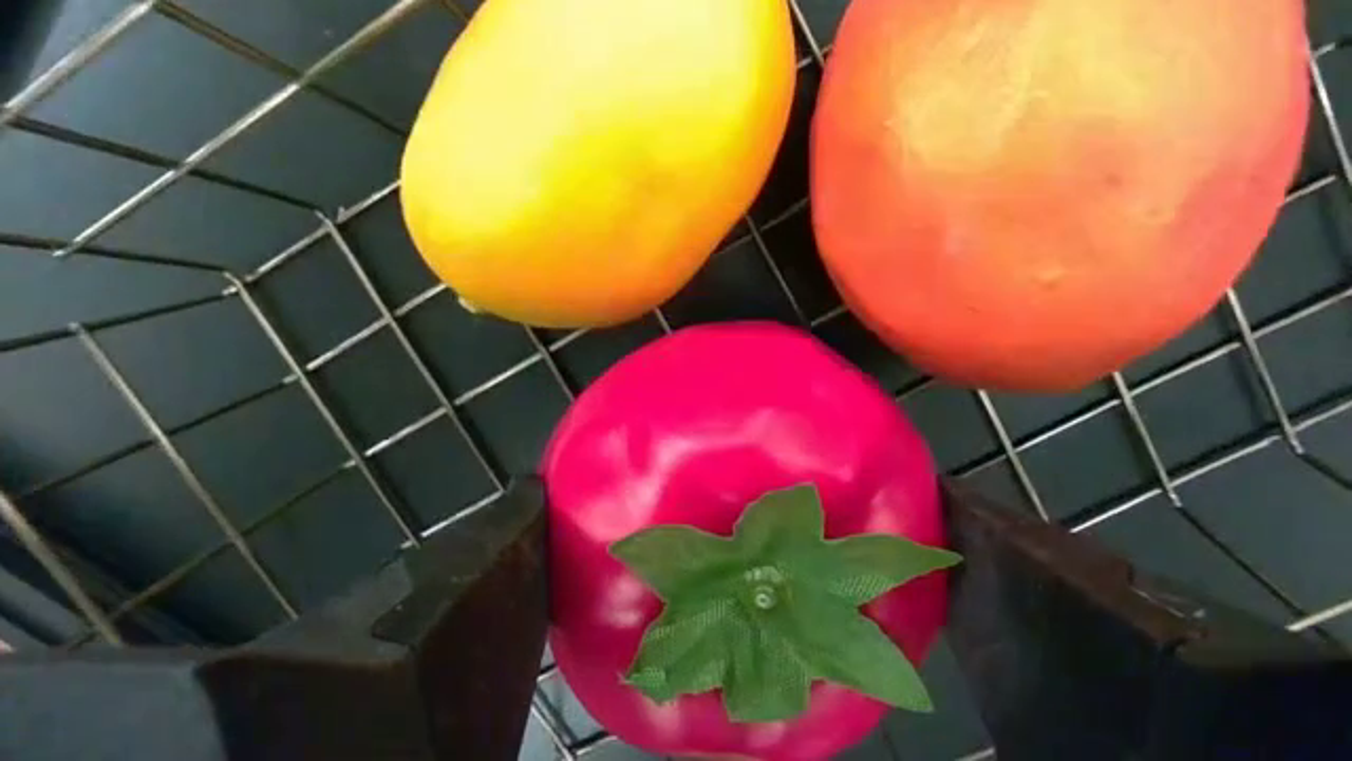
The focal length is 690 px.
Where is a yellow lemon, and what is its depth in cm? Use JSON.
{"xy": [603, 146], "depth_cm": 9.9}
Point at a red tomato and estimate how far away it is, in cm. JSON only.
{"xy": [738, 537], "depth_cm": 8.8}
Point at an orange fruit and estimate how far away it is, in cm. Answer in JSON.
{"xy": [1057, 180], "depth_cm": 8.6}
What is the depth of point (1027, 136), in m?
0.085
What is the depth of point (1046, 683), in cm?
7.4
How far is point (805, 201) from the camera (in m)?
0.153
